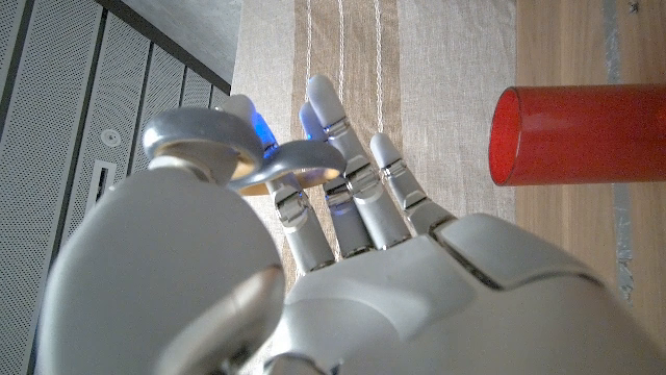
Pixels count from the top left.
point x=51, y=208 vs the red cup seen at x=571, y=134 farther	point x=51, y=208
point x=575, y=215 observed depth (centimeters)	30.6
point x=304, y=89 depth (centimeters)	71.0
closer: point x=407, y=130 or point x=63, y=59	point x=407, y=130
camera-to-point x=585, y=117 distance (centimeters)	15.6
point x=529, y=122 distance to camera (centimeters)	16.4
